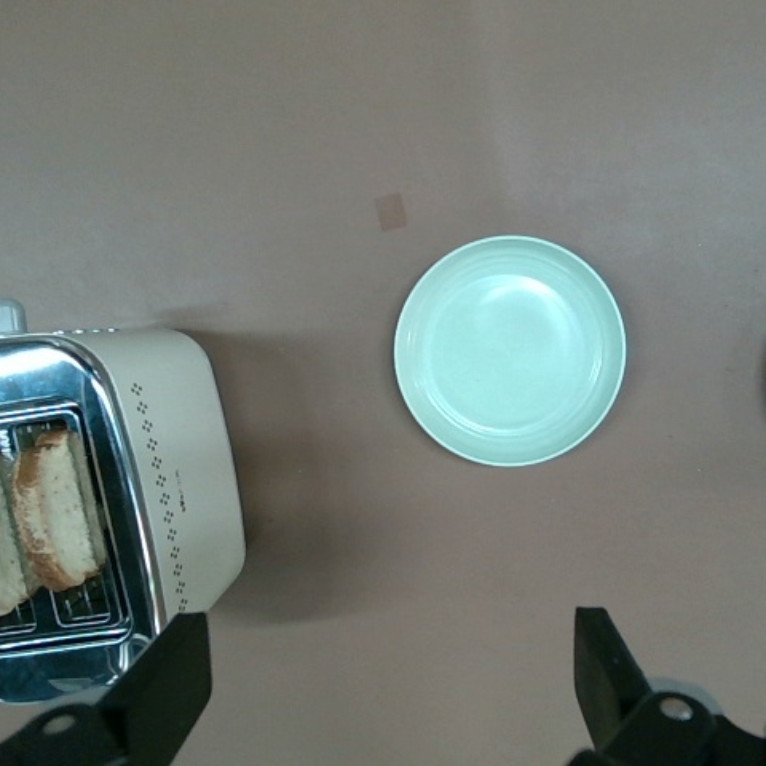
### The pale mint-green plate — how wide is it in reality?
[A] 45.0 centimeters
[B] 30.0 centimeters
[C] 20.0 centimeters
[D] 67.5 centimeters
C

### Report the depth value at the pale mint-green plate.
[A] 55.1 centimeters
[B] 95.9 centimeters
A

